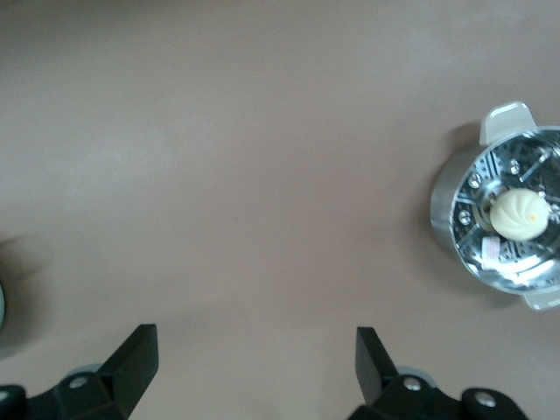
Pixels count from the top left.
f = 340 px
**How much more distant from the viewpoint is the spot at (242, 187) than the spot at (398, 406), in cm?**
roughly 46 centimetres

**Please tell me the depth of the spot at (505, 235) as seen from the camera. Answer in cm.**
roughly 52 centimetres

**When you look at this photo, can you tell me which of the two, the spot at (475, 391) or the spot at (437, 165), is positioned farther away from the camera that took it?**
the spot at (437, 165)

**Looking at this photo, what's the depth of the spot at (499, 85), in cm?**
roughly 51 centimetres

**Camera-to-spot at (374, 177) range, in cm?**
roughly 54 centimetres

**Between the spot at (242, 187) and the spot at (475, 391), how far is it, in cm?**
roughly 48 centimetres

